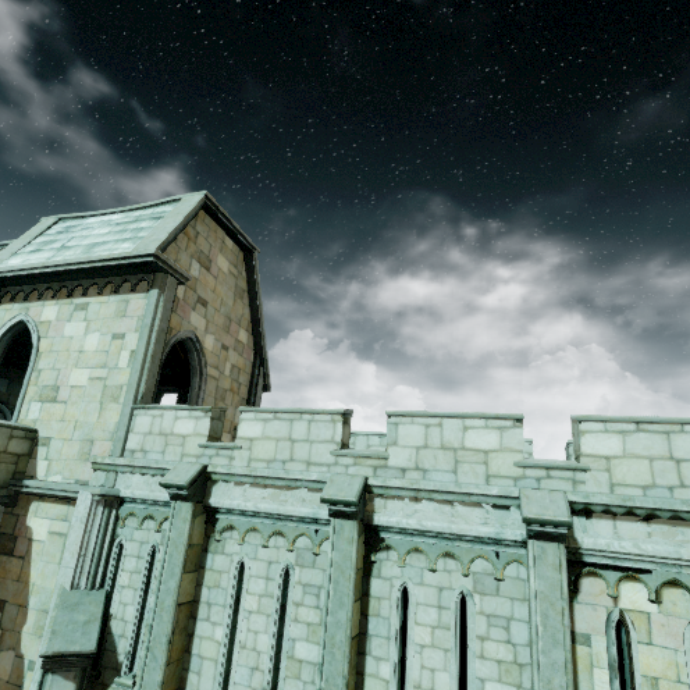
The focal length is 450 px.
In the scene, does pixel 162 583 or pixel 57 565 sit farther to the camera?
pixel 57 565

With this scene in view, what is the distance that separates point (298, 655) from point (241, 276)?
454 inches

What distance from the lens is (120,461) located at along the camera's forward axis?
9764mm

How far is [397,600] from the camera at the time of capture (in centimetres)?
751

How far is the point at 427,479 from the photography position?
7.84 meters

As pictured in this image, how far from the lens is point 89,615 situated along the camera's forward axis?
8.63 meters

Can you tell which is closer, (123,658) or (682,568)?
(682,568)

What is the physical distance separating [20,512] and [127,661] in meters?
4.49

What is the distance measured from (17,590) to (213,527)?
4.99 m

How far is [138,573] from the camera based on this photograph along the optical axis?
910 cm

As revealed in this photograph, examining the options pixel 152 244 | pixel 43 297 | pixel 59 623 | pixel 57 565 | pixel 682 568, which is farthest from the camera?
pixel 43 297

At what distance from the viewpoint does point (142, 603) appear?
8939mm

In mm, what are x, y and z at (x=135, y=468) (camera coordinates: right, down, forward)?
(-4629, 2737, 9651)

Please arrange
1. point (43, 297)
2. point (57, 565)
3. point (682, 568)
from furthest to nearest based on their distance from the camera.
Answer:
point (43, 297) > point (57, 565) > point (682, 568)

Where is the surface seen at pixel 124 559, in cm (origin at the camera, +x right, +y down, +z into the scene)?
(-474, 463, 932)

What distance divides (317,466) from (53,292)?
9.55 metres

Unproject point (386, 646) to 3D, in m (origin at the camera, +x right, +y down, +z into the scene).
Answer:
(0.68, 5.06, 7.32)

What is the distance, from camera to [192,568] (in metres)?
8.59

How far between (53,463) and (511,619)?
10407 millimetres

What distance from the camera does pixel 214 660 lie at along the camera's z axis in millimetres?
8059

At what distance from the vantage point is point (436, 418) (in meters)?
8.15

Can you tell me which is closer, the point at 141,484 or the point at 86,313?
the point at 141,484

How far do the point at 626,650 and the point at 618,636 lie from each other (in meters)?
3.19
